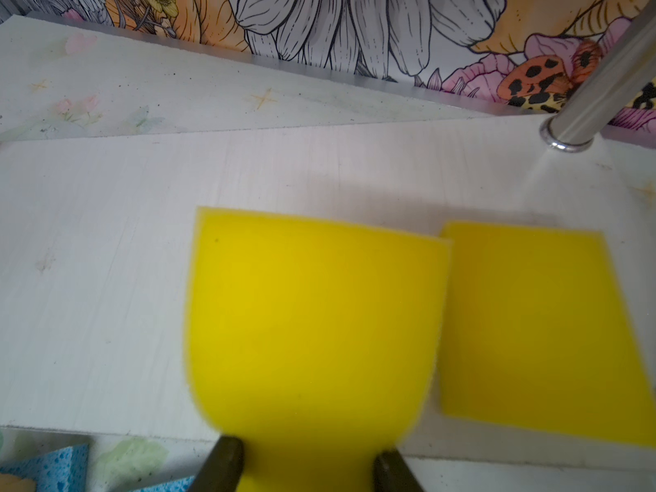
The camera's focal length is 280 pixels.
- how far between the spot at 61,256 and the spot at 431,89
Answer in centimeters.
= 39.7
- From this vantage point, how far off is the spot at 243,405 (centimeters)?
= 6.9
- If you measured from the camera, would the spot at 559,64 or the spot at 431,89 be closer?
= spot at 559,64
- If you measured straight from the spot at 243,405 to the spot at 559,64 with a ruler, what would you get (centimeters)?
= 39.0
- What's the depth of the spot at 176,301 in this frame (centimeters)?
= 15.6
- Work out how far the spot at 425,89 is from the spot at 176,301. Answer in centimeters.
= 35.0
